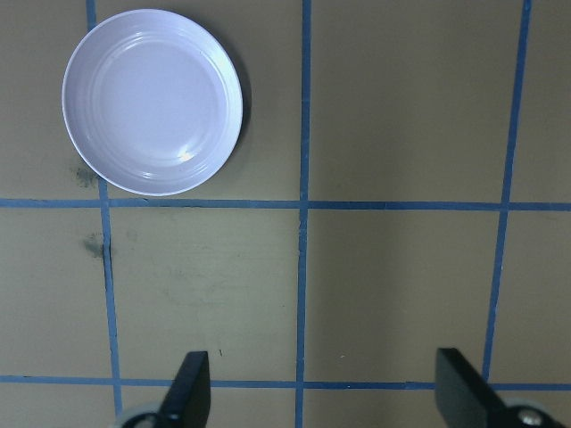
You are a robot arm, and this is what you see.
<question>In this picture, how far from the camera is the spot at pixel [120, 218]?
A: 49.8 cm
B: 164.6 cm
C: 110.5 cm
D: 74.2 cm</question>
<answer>A</answer>
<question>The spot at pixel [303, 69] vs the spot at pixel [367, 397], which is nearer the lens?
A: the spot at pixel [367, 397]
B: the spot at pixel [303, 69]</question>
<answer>B</answer>
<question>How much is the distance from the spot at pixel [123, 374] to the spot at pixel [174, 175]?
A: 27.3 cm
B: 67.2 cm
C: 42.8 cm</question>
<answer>A</answer>
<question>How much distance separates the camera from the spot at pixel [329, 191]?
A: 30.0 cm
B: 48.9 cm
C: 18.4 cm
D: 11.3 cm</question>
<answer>B</answer>
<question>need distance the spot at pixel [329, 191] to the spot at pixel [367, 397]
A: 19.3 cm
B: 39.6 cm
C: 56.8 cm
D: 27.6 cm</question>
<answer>D</answer>
